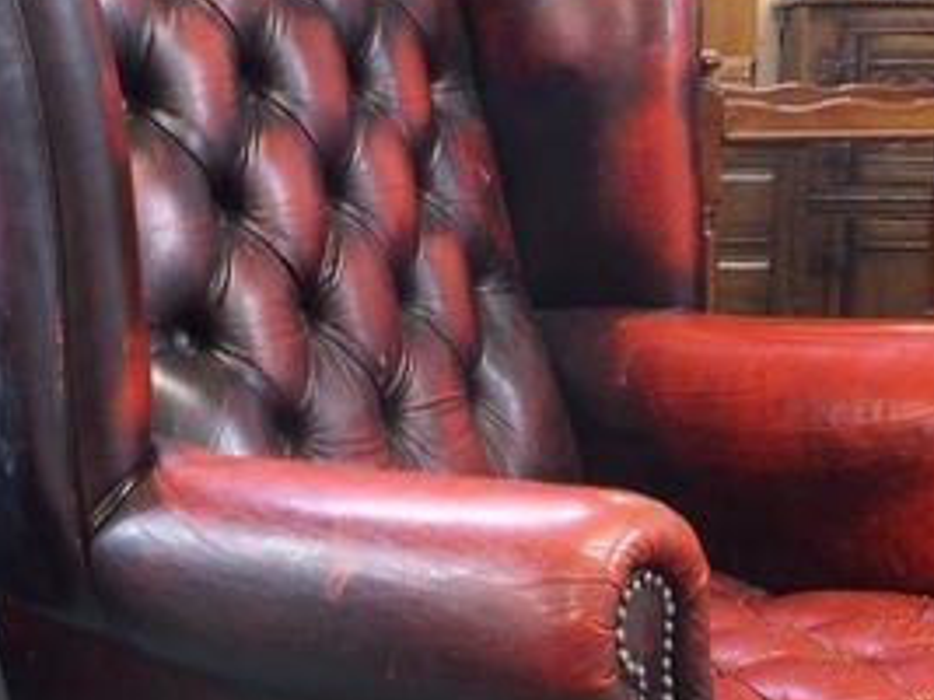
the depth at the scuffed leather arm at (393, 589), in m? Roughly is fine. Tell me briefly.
In this image, the depth of the scuffed leather arm at (393, 589) is roughly 1.59 m.

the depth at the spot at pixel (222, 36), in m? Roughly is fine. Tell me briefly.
In this image, the depth of the spot at pixel (222, 36) is roughly 1.99 m.

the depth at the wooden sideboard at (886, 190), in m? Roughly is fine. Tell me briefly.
In this image, the depth of the wooden sideboard at (886, 190) is roughly 3.67 m.

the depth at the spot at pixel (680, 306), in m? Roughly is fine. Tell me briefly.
In this image, the depth of the spot at pixel (680, 306) is roughly 2.29 m.

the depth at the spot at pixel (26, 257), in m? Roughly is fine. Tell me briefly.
In this image, the depth of the spot at pixel (26, 257) is roughly 1.72 m.

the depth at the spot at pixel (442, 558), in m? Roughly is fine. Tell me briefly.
In this image, the depth of the spot at pixel (442, 558) is roughly 1.57 m.

